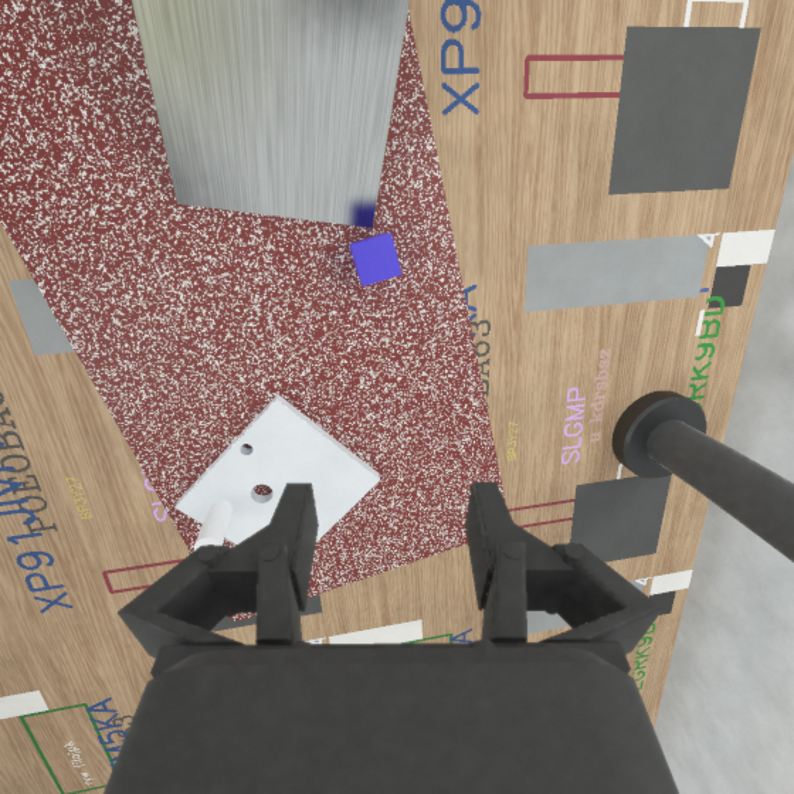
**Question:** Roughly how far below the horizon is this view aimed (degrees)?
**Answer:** 67

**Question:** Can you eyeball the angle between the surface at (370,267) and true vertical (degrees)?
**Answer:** 90

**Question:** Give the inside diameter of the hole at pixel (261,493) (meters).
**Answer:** 0.019

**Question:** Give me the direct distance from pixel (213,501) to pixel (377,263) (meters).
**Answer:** 0.244

